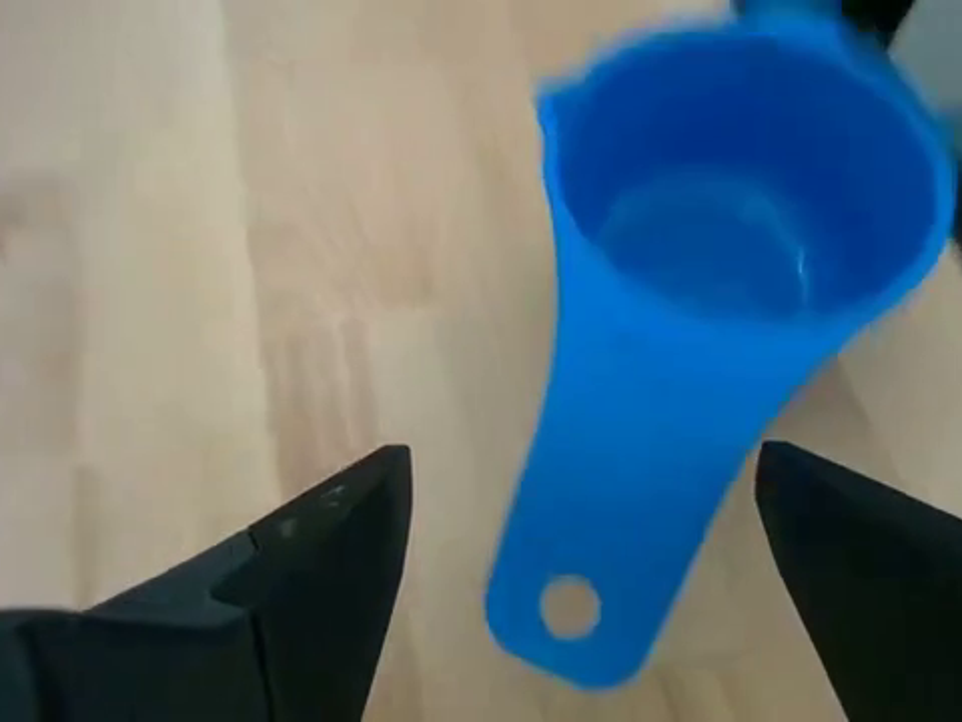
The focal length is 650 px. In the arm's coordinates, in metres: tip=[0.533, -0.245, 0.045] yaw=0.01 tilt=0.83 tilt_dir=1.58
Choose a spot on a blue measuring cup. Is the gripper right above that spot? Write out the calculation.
Blue measuring cup: at (712, 362)
Spot straight below the gripper: (585, 483)
Gap right in the picture ≈ 0.022 m
Gap up in the picture ≈ 0.019 m
Picture right, in the arm's axes = (cos(yaw), sin(yaw)) = (cos(0.01), sin(0.01)) = (1.000, 0.010)
Picture up, in the arm's axes = (-sin(yaw), cos(yaw)) = (-0.010, 1.000)
Move = gap right × picture right + gap up × picture up = 0.022 × (1.000, 0.010) + 0.019 × (-0.010, 1.000) = (0.022, 0.019) m
Target = tip + move = (0.533, -0.245) + (0.022, 0.019) = (0.555, -0.226) m
Length of the move = √(0.022² + 0.019²) = 0.029 m
Lined up (within 0.02 m)? 0.029 ≥ 0.02, so no
